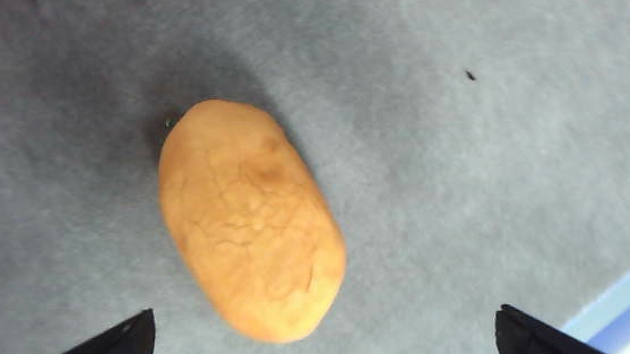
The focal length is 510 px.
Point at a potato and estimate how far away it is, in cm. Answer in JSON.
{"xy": [253, 229], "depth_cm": 16.9}
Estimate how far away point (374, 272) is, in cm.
23.8
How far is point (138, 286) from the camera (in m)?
0.22
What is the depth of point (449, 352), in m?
0.25
